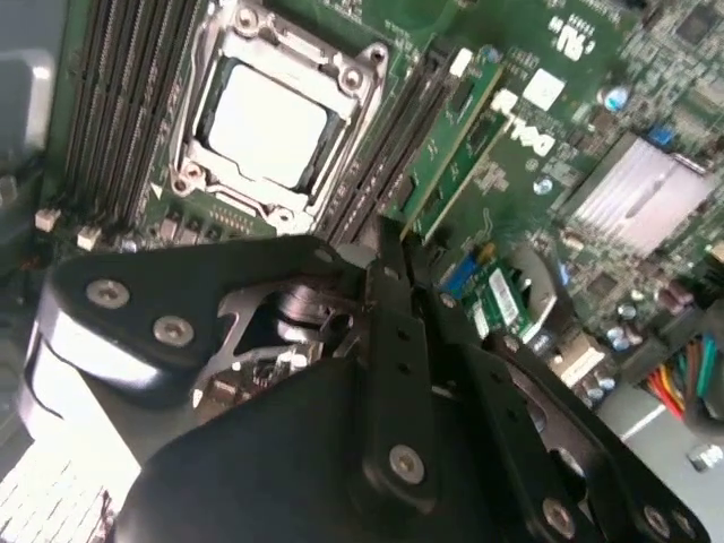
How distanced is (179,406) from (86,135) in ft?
0.601

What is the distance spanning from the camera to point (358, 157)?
0.665 ft

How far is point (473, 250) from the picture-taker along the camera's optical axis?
22.3 cm

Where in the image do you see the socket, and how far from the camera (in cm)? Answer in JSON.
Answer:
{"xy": [272, 119], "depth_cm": 19.0}

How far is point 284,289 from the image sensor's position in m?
0.108

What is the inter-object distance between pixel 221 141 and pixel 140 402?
0.489 feet

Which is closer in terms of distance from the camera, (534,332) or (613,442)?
(613,442)

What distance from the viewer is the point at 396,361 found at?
86 mm

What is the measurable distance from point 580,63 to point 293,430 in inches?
7.18

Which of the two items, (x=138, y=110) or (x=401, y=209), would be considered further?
(x=138, y=110)

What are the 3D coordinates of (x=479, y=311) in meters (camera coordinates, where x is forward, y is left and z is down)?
(0.194, -0.051, 0.019)

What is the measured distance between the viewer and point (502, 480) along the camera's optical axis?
72 millimetres

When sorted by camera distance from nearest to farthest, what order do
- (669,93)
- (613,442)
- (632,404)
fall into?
1. (613,442)
2. (669,93)
3. (632,404)

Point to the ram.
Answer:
(455, 145)

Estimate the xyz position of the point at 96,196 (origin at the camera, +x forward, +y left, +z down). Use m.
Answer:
(0.220, 0.130, -0.035)

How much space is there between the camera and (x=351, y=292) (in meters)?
0.125

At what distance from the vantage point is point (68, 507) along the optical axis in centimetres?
37.9

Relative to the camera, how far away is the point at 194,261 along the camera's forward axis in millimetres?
92
